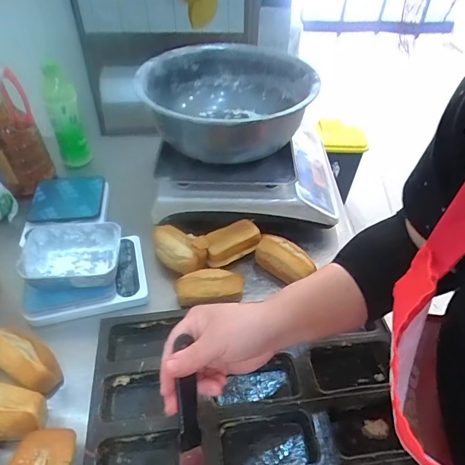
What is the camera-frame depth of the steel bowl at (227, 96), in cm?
65.5
